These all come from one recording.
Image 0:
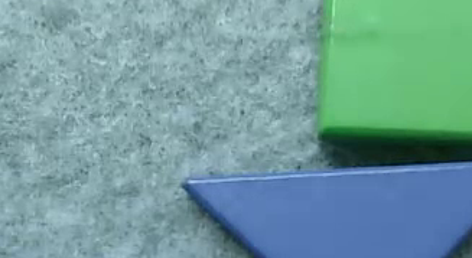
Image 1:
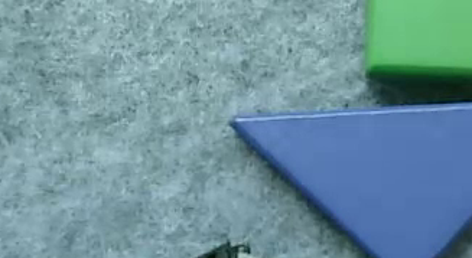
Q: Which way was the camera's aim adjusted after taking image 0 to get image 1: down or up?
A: Down
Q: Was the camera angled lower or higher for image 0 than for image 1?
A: Higher
